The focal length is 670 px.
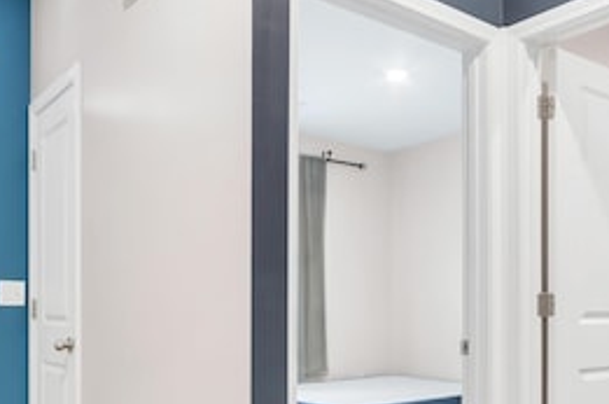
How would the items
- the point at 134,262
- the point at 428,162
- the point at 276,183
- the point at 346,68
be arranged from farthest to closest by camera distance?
the point at 428,162 → the point at 346,68 → the point at 134,262 → the point at 276,183

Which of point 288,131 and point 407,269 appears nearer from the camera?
point 288,131

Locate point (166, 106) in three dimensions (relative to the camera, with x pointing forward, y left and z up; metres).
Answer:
(2.21, 0.44, 0.29)

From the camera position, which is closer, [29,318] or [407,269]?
[29,318]

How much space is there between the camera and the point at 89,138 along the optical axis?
110 inches

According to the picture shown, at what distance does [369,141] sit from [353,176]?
381 mm

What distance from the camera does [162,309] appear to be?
83.5 inches

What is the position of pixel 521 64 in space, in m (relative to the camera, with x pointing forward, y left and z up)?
(2.51, -0.79, 0.48)

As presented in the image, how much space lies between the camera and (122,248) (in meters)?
2.42

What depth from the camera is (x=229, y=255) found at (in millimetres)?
1793

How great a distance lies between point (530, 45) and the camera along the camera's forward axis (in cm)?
254

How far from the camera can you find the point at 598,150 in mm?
2642

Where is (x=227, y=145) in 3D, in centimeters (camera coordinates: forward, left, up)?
(186, 21, 14)

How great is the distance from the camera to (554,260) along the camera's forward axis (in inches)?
95.2

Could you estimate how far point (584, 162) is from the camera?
8.44ft

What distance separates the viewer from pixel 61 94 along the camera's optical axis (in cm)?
309

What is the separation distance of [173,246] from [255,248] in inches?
18.1

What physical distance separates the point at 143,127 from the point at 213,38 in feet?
1.76

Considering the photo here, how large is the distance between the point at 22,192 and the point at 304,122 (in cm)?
295

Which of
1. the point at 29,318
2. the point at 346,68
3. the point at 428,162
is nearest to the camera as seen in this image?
the point at 29,318

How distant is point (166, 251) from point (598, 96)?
1771mm

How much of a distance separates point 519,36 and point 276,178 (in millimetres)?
1235

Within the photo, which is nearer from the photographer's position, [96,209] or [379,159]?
[96,209]
